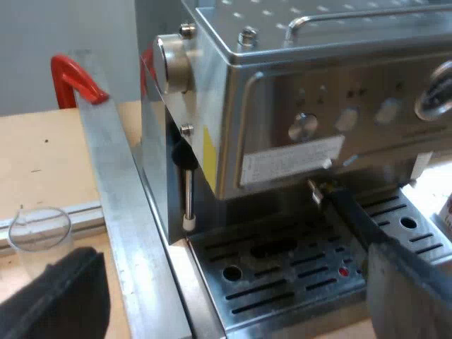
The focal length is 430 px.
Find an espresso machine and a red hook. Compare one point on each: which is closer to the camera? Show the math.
Espresso machine: at (284, 106), depth ~ 23.0 cm
Red hook: at (69, 75), depth ~ 64.1 cm
Compare the depths: 23.0 < 64.1
Closer: espresso machine
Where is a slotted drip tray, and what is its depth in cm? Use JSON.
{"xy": [278, 265], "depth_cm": 44.4}
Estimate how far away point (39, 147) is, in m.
0.631
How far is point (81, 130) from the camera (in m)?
0.667
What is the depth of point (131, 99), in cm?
74.1
